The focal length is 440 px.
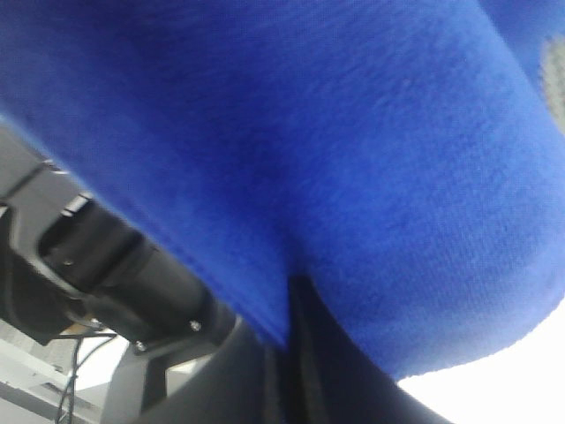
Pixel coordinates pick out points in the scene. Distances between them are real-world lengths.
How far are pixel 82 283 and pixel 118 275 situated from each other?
0.03m

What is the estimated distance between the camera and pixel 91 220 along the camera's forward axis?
358 millimetres

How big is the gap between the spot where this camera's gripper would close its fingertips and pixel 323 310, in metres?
0.03

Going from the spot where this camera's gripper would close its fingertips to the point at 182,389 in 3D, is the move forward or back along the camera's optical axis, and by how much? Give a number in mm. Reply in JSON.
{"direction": "back", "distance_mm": 51}

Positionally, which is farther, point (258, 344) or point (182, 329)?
point (182, 329)

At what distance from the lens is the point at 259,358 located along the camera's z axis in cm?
7.9

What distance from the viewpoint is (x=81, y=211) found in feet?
1.18

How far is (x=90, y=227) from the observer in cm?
35.7

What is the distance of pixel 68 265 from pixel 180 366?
5.84 inches

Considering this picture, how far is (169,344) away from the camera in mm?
414

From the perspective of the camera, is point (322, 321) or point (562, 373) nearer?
point (322, 321)

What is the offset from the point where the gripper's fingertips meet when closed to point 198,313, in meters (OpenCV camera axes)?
(-0.081, 0.080, 0.303)

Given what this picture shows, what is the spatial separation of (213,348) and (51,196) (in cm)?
19.2

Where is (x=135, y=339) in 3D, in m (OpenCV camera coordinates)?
(-0.141, 0.137, 0.426)

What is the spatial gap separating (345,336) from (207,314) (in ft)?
1.15

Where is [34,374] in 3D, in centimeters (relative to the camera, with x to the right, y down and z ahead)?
(-47.3, 34.0, 85.0)

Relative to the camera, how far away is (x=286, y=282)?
0.374 feet

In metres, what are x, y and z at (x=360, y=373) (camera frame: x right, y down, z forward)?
(0.013, 0.029, 0.074)

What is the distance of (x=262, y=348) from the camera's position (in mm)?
82

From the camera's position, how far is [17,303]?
14.76 inches

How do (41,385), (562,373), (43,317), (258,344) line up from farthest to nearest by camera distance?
(41,385) > (43,317) > (562,373) > (258,344)

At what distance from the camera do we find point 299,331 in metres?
0.09

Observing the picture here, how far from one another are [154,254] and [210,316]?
0.267 ft

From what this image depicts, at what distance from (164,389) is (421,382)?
22.8 centimetres

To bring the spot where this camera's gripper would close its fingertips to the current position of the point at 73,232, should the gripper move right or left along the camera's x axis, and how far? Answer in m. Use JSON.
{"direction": "left", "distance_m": 0.166}

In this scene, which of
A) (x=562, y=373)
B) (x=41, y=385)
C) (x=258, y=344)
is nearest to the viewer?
(x=258, y=344)
